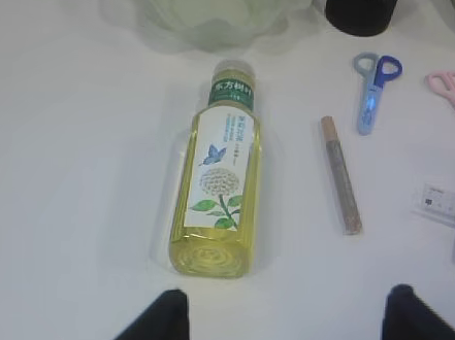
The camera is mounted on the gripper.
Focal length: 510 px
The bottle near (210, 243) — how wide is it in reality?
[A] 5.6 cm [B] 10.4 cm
A
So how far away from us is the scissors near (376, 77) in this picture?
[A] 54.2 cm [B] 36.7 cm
A
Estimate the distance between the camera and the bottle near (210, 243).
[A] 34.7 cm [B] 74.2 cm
A
